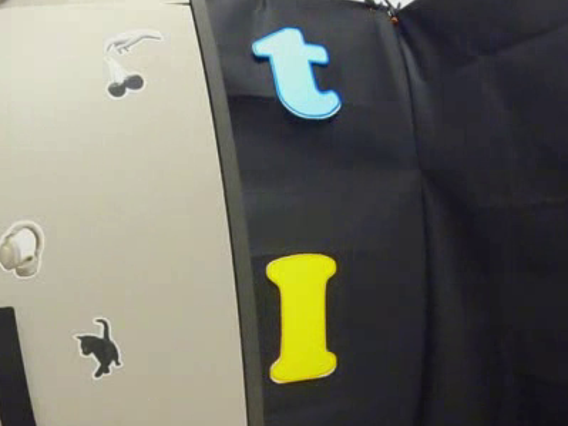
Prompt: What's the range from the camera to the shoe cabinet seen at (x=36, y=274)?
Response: It's about 33.9 centimeters away.

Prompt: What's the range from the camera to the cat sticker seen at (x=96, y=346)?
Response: It's about 35.5 centimeters away.

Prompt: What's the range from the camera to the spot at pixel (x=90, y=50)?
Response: It's about 40.0 centimeters away.

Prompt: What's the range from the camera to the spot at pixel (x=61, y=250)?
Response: It's about 35.5 centimeters away.

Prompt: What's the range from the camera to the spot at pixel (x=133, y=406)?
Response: It's about 36.3 centimeters away.

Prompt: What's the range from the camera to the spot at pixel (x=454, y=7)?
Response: It's about 100.7 centimeters away.

